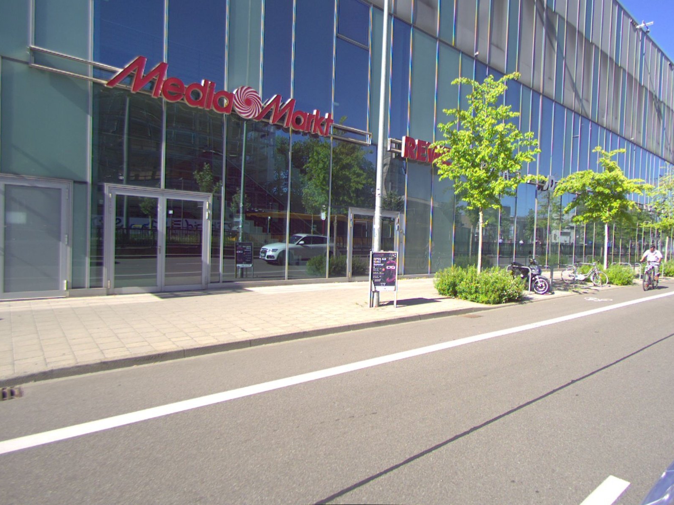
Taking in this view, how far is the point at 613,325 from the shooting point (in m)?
8.16

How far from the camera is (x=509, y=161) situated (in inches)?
442

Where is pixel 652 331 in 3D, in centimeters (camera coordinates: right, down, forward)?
(588, 142, 754)

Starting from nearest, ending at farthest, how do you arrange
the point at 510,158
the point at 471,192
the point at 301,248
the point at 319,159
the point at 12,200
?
the point at 12,200
the point at 510,158
the point at 471,192
the point at 319,159
the point at 301,248

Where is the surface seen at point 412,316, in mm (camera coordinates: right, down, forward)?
(1616, 1306, 8834)

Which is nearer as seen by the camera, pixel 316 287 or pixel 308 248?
pixel 316 287

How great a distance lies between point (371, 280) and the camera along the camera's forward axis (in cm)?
953

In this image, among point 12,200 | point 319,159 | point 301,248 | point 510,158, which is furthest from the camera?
point 301,248

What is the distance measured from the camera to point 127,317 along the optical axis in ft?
24.5

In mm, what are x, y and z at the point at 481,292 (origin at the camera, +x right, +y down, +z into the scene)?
(4006, 1069, 11404)

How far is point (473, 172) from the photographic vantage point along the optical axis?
439 inches

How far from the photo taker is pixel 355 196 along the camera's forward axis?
56.2 ft

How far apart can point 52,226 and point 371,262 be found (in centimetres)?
677

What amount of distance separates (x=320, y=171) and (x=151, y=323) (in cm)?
1139

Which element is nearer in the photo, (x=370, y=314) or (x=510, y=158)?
(x=370, y=314)

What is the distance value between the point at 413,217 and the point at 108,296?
34.5 feet

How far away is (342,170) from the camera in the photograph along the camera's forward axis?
1740 centimetres

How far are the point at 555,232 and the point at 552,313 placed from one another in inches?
706

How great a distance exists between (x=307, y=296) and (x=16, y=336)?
5607mm

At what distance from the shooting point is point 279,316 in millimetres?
8151

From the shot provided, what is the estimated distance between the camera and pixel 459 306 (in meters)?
9.96

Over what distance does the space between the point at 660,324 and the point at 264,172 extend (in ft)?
32.8
